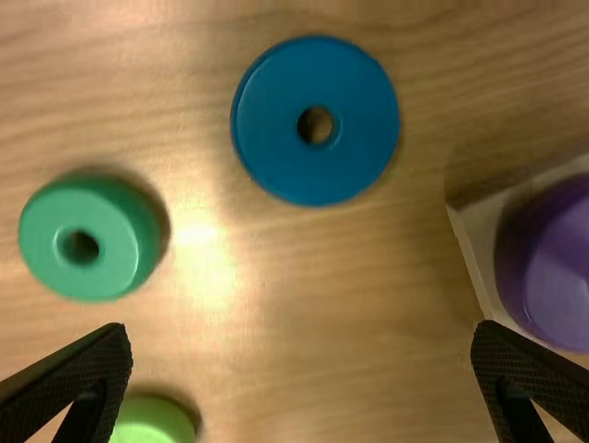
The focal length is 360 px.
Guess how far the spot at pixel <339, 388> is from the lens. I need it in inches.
7.9
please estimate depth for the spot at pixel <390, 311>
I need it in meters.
0.187
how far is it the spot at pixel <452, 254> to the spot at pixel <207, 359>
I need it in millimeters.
138
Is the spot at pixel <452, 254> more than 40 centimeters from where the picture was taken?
No
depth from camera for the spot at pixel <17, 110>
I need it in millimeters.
154
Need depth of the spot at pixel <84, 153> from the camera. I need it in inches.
6.3
